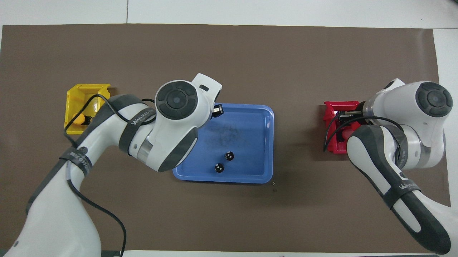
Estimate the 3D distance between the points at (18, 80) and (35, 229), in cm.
81.2
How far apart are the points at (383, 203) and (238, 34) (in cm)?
77.3
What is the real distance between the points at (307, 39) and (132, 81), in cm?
65.0
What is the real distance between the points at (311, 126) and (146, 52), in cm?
64.3
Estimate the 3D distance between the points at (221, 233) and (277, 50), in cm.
66.7
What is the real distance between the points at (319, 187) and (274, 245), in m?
0.24
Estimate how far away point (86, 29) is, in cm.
90.1
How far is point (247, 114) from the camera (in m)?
0.86
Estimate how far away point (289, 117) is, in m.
0.86
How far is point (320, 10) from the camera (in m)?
0.91
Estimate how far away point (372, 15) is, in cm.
91.3
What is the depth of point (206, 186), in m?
0.84
